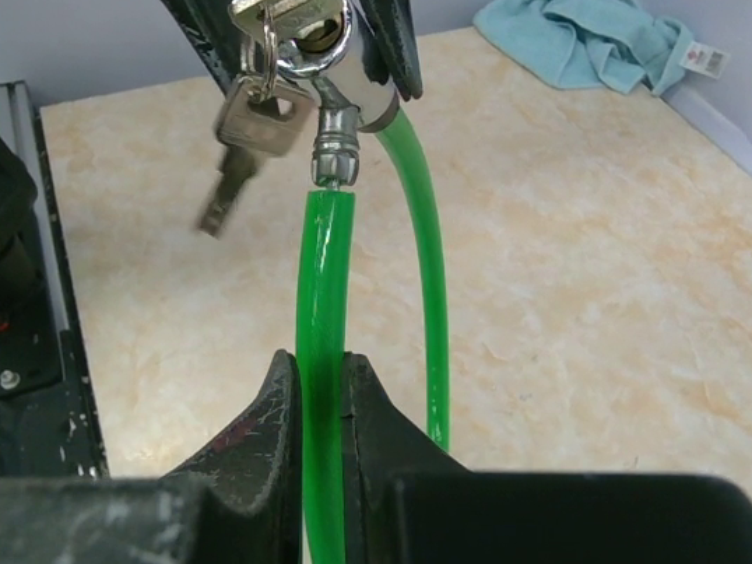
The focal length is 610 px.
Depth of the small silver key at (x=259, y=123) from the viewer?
about 0.123 m
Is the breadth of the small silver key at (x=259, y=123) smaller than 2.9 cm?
yes
